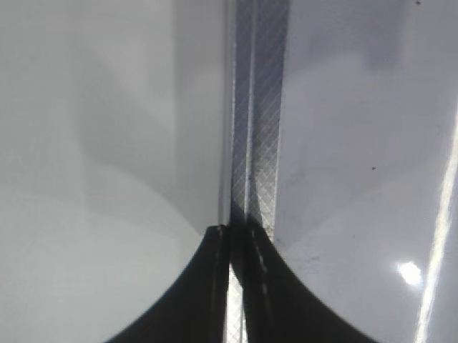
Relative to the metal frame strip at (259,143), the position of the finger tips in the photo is lower.
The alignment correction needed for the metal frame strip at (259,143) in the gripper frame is 0.7 cm to the right and 4.1 cm up.
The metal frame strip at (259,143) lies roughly 4.2 cm from the fingertips.
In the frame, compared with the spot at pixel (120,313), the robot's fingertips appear higher.
